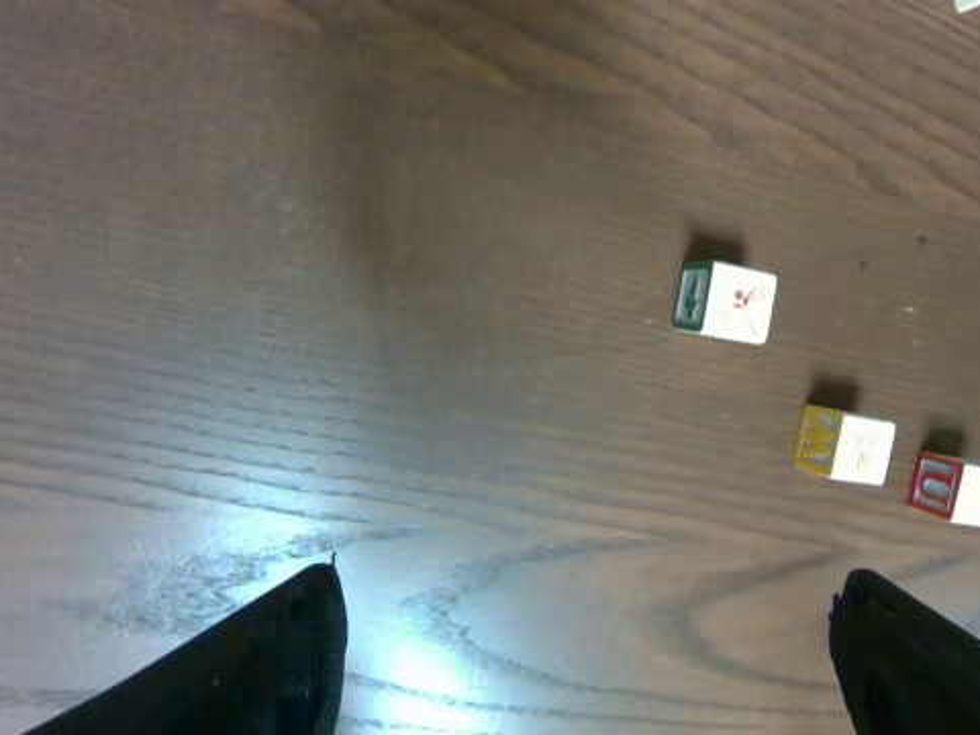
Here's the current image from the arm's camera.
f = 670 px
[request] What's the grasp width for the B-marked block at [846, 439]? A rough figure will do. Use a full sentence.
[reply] To grasp the B-marked block at [846, 439], the gripper must open about 40 millimetres.
